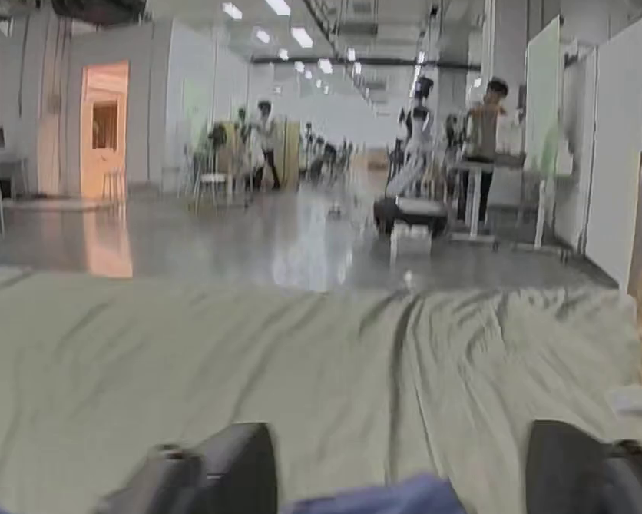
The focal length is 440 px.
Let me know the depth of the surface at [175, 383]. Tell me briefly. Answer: The surface at [175, 383] sits 0.63m from the camera.
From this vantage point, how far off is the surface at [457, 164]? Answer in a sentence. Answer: The surface at [457, 164] has a depth from the camera of 3.85m.
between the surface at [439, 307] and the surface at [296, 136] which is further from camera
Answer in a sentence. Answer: Between the surface at [439, 307] and the surface at [296, 136], the more distant from the lens is the surface at [296, 136].
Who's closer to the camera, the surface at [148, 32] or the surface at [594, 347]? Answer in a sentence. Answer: Comparing how far the surface at [148, 32] and the surface at [594, 347] are from the camera, the nearer is the surface at [594, 347].
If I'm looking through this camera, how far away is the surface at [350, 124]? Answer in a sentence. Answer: The surface at [350, 124] has a depth from the camera of 7.08m.
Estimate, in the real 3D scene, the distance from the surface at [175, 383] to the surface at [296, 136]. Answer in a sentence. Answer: A string stretched from the surface at [175, 383] to the surface at [296, 136] would measure 6.71m.
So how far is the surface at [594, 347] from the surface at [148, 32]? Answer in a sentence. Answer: Taking depth into account, the surface at [594, 347] and the surface at [148, 32] are 7.66m apart.
